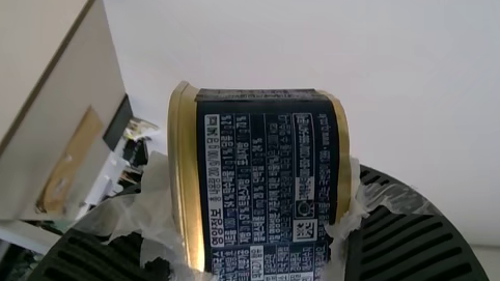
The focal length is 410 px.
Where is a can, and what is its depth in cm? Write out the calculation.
Position in the image: (259, 160)
Edges: (180, 233), (324, 224)
Apparent size = sqrt((324 - 180)^2 + (233 - 224)^2) = 144 px
True size ≈ 3.7 cm
Depth = focal length * true size / apparent size = 410 * 3.7 / 144 = 10.5 cm
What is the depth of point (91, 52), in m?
0.999
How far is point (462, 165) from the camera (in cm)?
102.4
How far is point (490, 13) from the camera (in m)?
0.596
